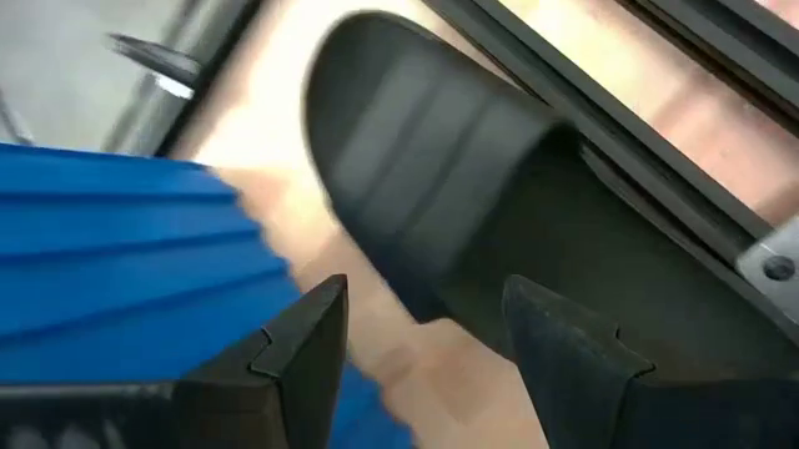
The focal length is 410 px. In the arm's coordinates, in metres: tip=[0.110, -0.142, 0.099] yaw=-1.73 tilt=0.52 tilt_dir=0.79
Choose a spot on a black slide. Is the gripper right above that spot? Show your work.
Black slide: pixel (478, 198)
Spot straight below the gripper: (494, 254)
Gap right in the image ≈ -0.003 m
Gap up in the image ≈ 0.024 m
Image right, in the arm's axes = (cos(yaw), sin(yaw)) = (cos(-1.73), sin(-1.73)) = (-0.159, -0.987)
Image up, in the arm's axes = (-sin(yaw), cos(yaw)) = (0.987, -0.159)
Move = gap right × image right + gap up × image up = -0.003 × (-0.159, -0.987) + 0.024 × (0.987, -0.159) = (0.024, -0.001) m
New position = tip + move = (0.110, -0.142) + (0.024, -0.001) = (0.134, -0.143) m
Distance to move = √(0.024² + (-0.001)²) = 0.024 m
Lined up (within 0.02 m)? 0.024 ≥ 0.02, so no
